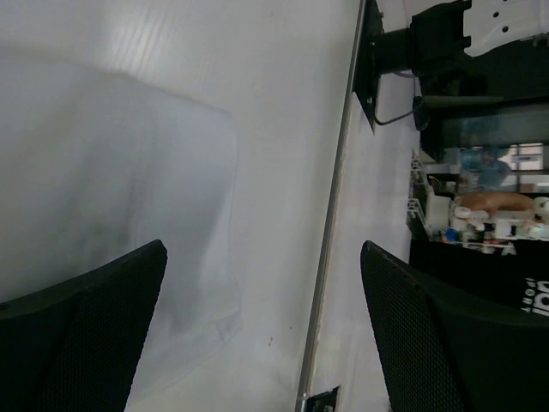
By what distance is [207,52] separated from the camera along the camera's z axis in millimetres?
239

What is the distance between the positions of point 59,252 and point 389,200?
25.28 inches

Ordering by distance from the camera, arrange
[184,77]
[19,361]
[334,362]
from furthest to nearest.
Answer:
1. [334,362]
2. [184,77]
3. [19,361]

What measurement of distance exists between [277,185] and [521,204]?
33.75 inches

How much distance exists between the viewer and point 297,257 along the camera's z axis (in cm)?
36.5

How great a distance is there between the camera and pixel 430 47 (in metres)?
0.471

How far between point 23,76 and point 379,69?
0.514 meters

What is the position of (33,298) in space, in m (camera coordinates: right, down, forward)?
(-0.062, 0.023, 0.085)

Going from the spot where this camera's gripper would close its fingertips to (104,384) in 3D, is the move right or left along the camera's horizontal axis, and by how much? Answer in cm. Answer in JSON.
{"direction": "left", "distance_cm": 4.3}

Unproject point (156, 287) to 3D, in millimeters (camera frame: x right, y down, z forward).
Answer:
(-48, 32, 137)

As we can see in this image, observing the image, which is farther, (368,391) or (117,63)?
(368,391)

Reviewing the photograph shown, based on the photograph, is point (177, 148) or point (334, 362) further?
point (334, 362)

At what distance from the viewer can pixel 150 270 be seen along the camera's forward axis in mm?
130

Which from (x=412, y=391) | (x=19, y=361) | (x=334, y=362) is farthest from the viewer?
(x=334, y=362)

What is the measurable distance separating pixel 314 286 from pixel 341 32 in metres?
0.343

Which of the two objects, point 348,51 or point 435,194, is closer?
point 348,51

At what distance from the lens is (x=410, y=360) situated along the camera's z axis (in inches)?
3.66

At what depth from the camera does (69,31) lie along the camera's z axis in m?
0.158

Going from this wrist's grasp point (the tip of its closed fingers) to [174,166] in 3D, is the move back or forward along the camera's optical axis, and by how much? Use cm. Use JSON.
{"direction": "forward", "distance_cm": 6.3}

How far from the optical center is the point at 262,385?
0.313m

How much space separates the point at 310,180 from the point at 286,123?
0.077 metres

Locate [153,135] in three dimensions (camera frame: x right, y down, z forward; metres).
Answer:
(-0.071, -0.044, 0.199)

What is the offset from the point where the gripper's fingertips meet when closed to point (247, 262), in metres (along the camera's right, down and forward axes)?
(-0.017, 0.029, 0.138)

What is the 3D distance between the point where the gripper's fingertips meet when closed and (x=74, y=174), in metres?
0.097

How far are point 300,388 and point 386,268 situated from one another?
0.323 meters

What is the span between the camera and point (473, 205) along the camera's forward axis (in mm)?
899

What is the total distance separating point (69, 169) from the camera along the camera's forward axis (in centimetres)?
16.0
